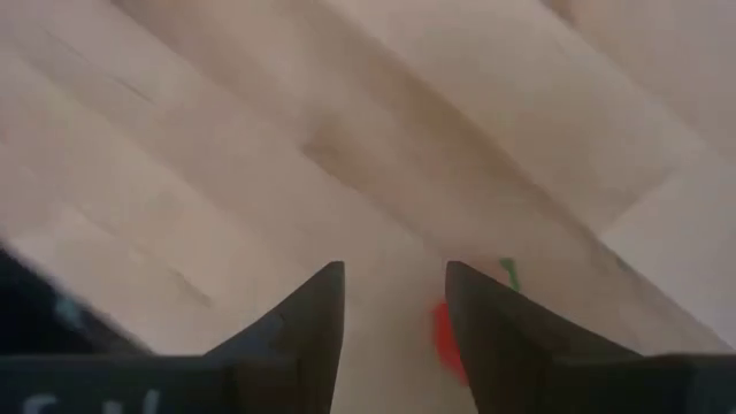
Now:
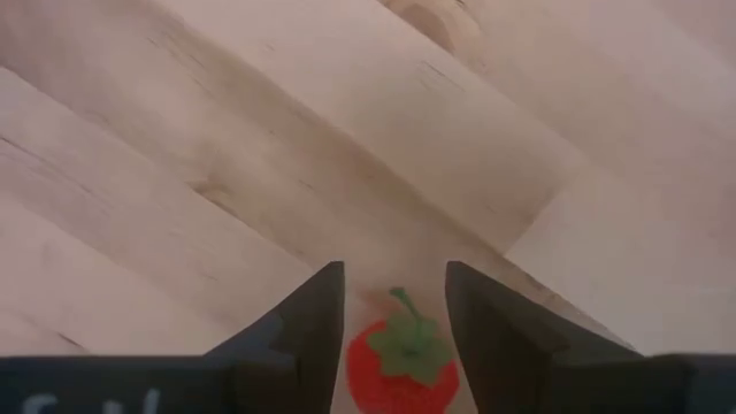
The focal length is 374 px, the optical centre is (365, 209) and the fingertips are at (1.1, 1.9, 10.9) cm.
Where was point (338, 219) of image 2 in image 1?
[433, 187]
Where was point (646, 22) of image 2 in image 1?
out of view
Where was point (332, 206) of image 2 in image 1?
[429, 174]
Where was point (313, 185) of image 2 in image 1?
[413, 153]
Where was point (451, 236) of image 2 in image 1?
[545, 213]
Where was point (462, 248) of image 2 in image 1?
[555, 226]
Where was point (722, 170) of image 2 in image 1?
out of view
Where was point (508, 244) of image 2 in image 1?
[604, 226]
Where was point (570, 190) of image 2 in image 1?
[678, 178]
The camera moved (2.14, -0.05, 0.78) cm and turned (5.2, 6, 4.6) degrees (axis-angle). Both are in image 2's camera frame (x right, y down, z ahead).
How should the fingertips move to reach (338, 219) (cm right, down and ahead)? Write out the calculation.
In image 1: (433, 187)
Lens distortion: small
Without the rotation = (433, 187) rotated by (-5.2, -6, -4.6) degrees = (392, 217)
Parallax in x = 392 - 338 = 54 px
Pixels from centre = 392 - 365 = 27 px
Depth = (focal length × move right - pixels from centre × move ahead) / parallax = (374 × 2.14 - 27 × 0.78) / 54 = (800.36 - 21.06) / 54 = 779.3 / 54 = 14.4 cm
Right of the camera = (x - centre x) × depth / focal length = (338 - 365) × 14.4 / 374 = -1.0 cm
Down from the camera = (y - centre y) × depth / focal length = (219 - 209) × 14.4 / 374 = 0.4 cm
Offset = (right, down, depth) - fingertips = (-1.0, 0.4, 14.4) - (1.1, 1.9, 10.9) = (-2.1, -1.5, 3.5) cm
Between the fingers? no
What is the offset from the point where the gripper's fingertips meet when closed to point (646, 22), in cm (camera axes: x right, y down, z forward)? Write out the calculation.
In image 1: out of view, so can't triangulate
Depth by eye ≈ 11.7 cm
Right of the camera = (x - centre x) × depth / focal length = (646 - 365) × 11.7 / 374 = 8.8 cm
Down from the camera = (y - centre y) × depth / focal length = (22 - 209) × 11.7 / 374 = -5.9 cm
Offset = (right, down, depth) - fingertips = (8.8, -5.9, 11.7) - (1.1, 1.9, 10.9) = (7.7, -7.8, 0.8) cm
Between the fingers? no
